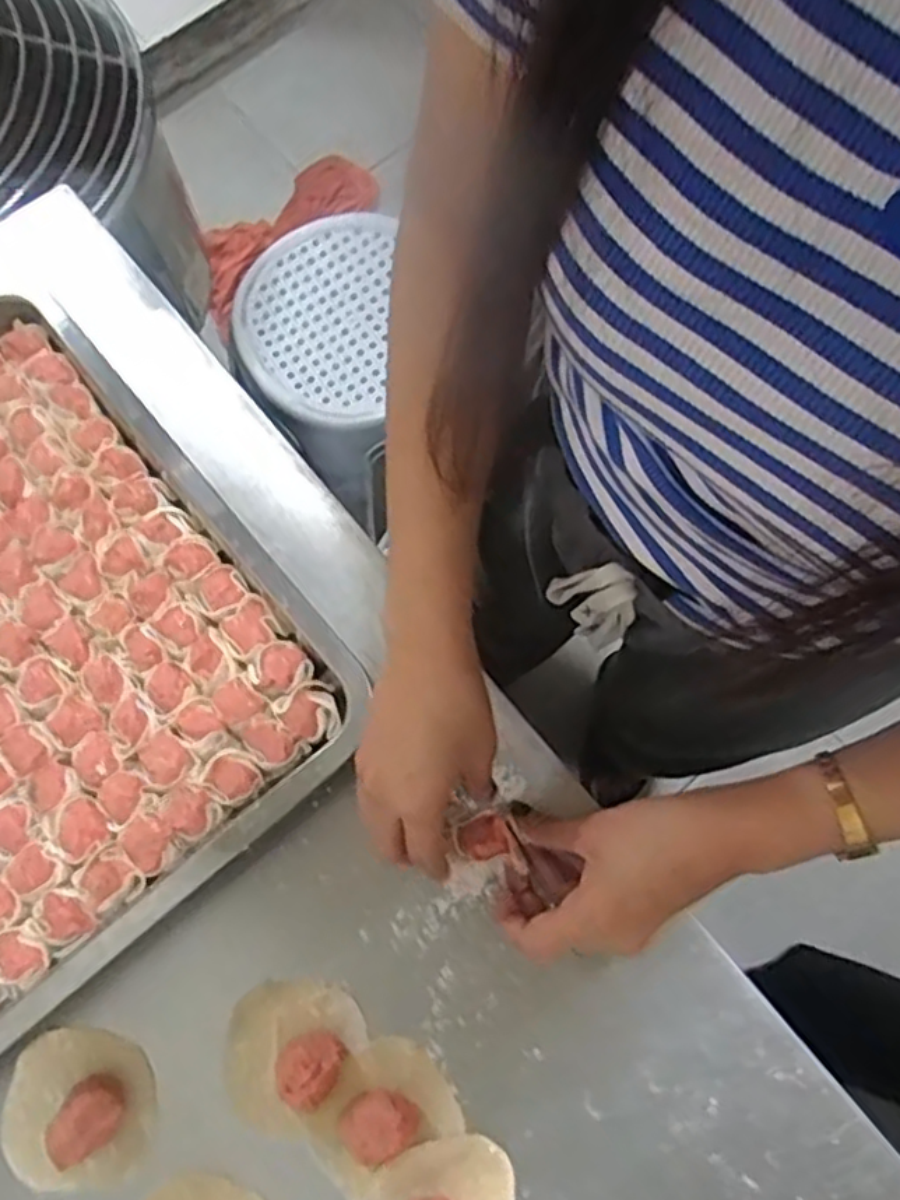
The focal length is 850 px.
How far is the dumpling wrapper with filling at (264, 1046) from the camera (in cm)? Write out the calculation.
Edge pixels: (298, 979), (298, 1137)
Real size ≈ 8.3 cm
Apparent size = 1137 - 979 = 158 px
Depth = focal length · real size / apparent size = 850 · 8.3 / 158 = 44.7 cm
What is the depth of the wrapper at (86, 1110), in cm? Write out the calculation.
Edge pixels: (78, 1027), (78, 1191)
Real size ≈ 8.8 cm
Apparent size = 1191 - 1027 = 164 px
Depth = focal length · real size / apparent size = 850 · 8.8 / 164 = 45.6 cm
